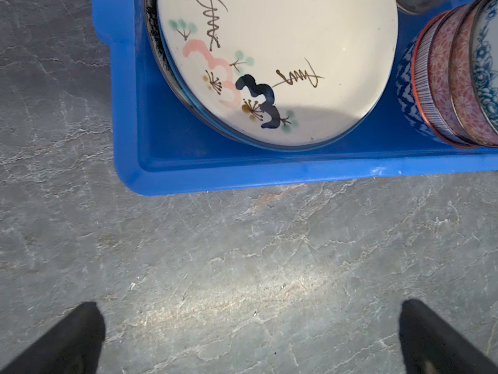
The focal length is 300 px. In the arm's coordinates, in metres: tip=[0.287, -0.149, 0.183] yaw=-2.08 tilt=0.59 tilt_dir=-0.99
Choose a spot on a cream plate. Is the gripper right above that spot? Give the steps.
Cream plate: pixel (276, 1)
Spot straight below the gripper: (181, 223)
Gap right in the picture: about 0.070 m
Gap up in the picture: about 0.173 m
Picture right, in the arm's axes = (cos(yaw), sin(yaw)) = (cos(-2.08), sin(-2.08)) = (-0.487, -0.873)
Picture up, in the arm's axes = (-sin(yaw), cos(yaw)) = (0.873, -0.487)
Move = gap right * picture right + gap up * picture up = 0.070 * (-0.487, -0.873) + 0.173 * (0.873, -0.487) = (0.117, -0.145) m
New position = tip + move = (0.287, -0.149) + (0.117, -0.145) = (0.404, -0.294) m
Length of the move = sqrt(0.117^2 + (-0.145)^2) = 0.186 m
Lined up (within 0.02 m)? 0.186 >= 0.02, so no
